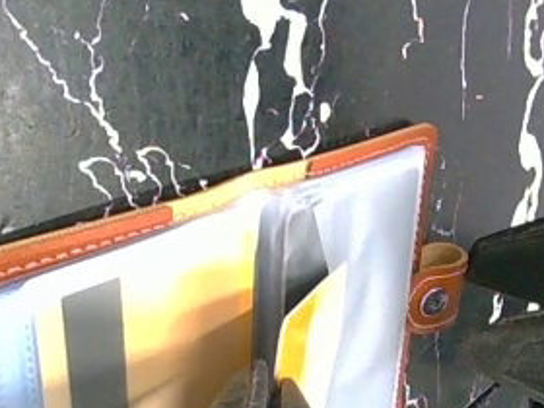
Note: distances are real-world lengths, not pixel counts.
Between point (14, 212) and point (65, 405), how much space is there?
0.035 metres

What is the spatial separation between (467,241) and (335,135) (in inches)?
3.84

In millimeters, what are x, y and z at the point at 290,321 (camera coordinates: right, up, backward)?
(4, -28, -176)

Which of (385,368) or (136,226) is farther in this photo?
(385,368)

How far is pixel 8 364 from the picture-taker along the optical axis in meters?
0.124

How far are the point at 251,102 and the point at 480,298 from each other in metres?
0.160

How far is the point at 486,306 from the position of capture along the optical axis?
0.977 feet

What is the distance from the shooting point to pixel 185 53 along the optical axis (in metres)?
0.151

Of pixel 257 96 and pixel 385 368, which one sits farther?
pixel 385 368

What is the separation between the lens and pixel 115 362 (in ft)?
0.464

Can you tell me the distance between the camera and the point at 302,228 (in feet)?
0.575

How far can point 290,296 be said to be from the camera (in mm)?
176

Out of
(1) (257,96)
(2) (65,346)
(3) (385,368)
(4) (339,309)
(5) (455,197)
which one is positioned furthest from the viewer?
(5) (455,197)

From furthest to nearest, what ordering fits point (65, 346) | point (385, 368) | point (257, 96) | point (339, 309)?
point (385, 368), point (339, 309), point (257, 96), point (65, 346)

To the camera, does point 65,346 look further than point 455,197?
No

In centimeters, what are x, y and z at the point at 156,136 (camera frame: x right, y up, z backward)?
(-2.2, 1.3, -15.1)

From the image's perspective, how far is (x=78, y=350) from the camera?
134 millimetres

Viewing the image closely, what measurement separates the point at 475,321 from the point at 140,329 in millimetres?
182

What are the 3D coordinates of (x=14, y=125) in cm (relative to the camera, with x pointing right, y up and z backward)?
(-4.2, 1.3, -12.7)

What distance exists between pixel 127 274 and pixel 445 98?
12.8cm

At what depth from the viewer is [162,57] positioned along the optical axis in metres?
0.147

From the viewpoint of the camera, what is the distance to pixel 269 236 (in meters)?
0.168
